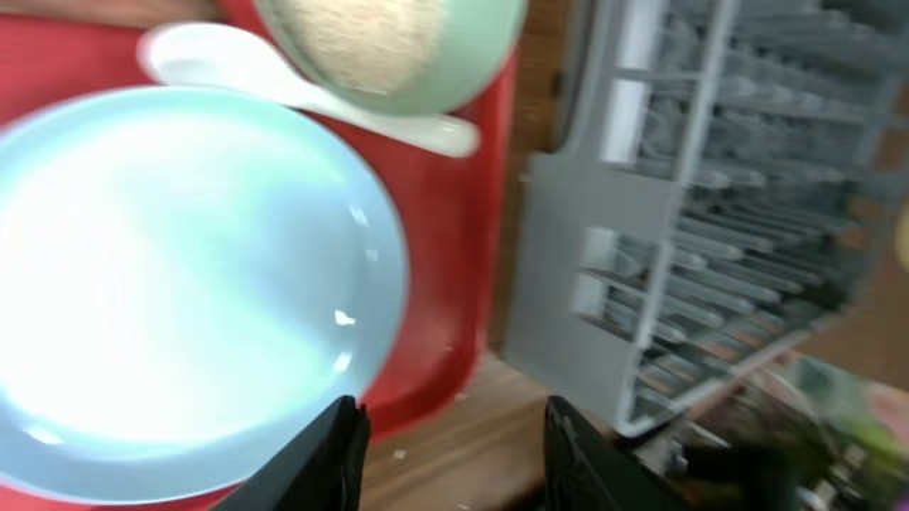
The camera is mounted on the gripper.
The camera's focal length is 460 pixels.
forward fingertip travel left to the white spoon at (193,54): 11.3 cm
side shift to align with the pale blue plate at (203,250): left by 10.9 cm
the pale blue plate at (203,250) camera range: 20.0 cm
required lateral move for the white spoon at (193,54): left
fingers-to-white spoon at (193,54) vertical offset, tool frame: up by 6.5 cm
